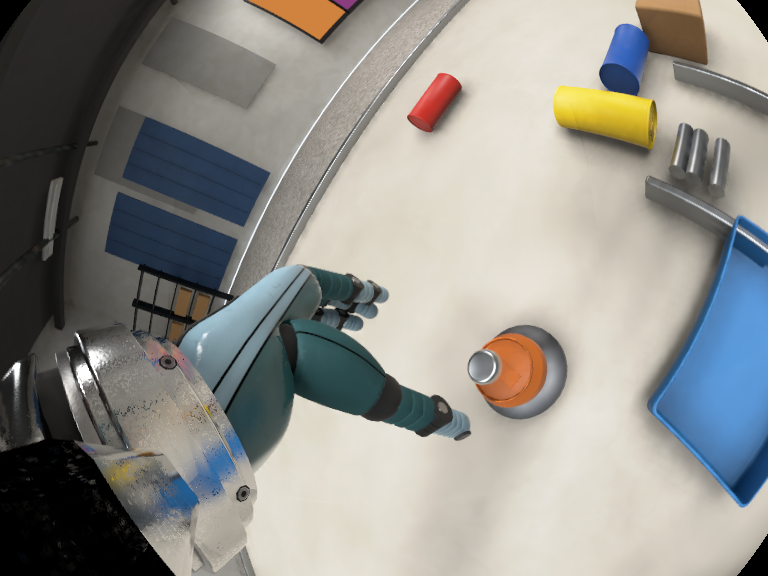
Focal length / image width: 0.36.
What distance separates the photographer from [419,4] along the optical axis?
3.930 metres

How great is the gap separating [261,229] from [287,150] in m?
1.919

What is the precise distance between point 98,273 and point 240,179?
460.8 centimetres

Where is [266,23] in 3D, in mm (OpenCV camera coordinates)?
(-2523, -5681, 3539)

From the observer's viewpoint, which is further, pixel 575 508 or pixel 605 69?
pixel 605 69

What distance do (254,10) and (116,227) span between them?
5696 millimetres

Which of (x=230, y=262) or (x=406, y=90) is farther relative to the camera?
(x=230, y=262)

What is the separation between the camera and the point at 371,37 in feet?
15.278

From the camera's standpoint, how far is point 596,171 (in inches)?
9.46

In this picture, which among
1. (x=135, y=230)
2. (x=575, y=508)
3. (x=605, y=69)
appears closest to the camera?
(x=575, y=508)

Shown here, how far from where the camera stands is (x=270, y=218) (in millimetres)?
5003

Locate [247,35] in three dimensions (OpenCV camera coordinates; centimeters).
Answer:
(-289.3, -535.1, 353.4)

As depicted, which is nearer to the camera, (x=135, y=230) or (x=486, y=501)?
(x=486, y=501)

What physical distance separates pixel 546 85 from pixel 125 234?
7.371m

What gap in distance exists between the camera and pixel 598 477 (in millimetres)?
156

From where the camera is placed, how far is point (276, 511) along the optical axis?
1.704ft

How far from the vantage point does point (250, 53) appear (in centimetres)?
378.6

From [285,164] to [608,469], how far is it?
666.5 cm

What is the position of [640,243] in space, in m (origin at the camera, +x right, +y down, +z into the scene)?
(0.261, -0.045, 0.190)

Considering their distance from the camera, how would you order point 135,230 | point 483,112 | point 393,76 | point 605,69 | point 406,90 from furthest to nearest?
point 135,230 → point 393,76 → point 406,90 → point 483,112 → point 605,69

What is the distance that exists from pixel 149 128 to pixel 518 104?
21.912 ft

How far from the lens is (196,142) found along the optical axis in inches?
166.74

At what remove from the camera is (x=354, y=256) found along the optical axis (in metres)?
0.571
